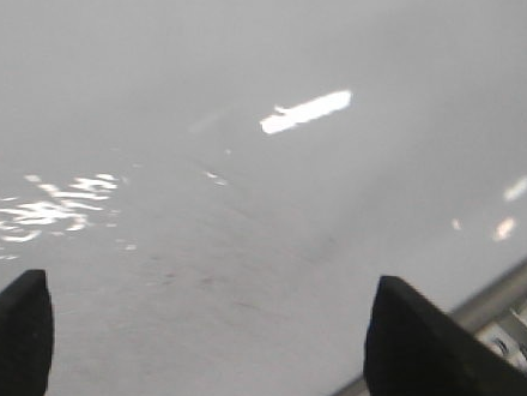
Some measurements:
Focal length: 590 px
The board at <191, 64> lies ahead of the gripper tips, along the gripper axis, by 17 cm.
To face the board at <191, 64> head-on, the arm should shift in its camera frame up.
